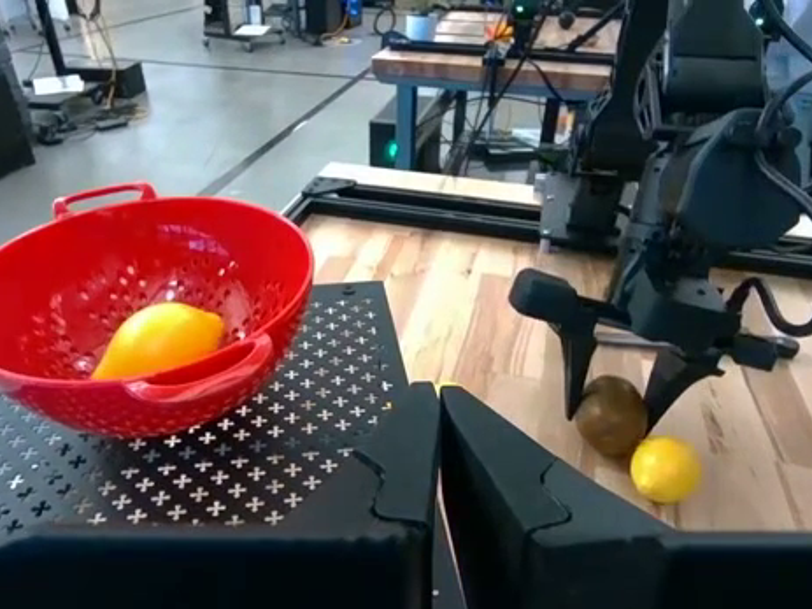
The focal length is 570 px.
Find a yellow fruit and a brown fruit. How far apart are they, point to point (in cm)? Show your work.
Yellow fruit: at (663, 458), depth ≈ 38.9 cm
Brown fruit: at (609, 418), depth ≈ 41.9 cm
Offset in the image plane ≈ 3.5 cm
Depth offset = 41.9 − 38.9 = 3.0 cm
Total distance = √(offset in the image plane² + depth offset²) = √(3.5² + 3.0²) = 4.6 cm
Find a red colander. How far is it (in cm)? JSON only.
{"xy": [207, 253], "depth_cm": 31.8}
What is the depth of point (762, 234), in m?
0.315
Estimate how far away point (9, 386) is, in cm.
20.2
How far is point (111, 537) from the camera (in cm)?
3.4
